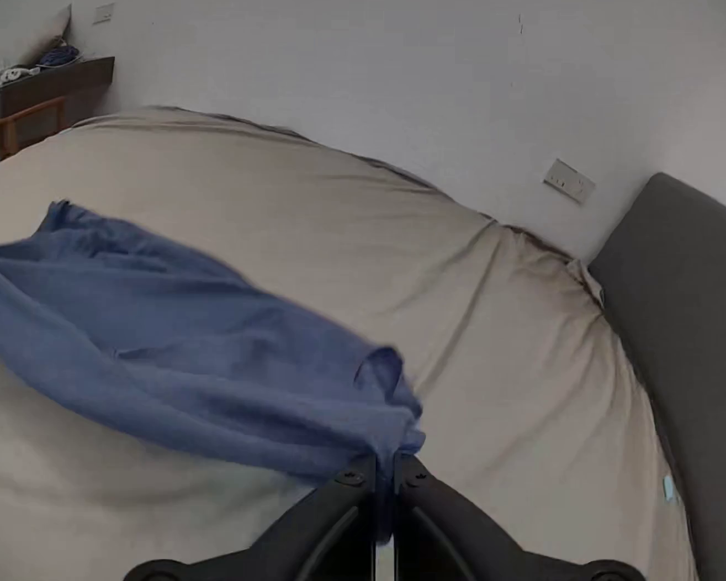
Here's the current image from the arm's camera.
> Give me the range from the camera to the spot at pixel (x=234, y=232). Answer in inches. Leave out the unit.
19.2
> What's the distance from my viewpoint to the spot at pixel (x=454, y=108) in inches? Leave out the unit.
34.4
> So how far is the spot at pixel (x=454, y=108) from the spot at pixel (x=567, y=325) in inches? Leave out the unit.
28.8
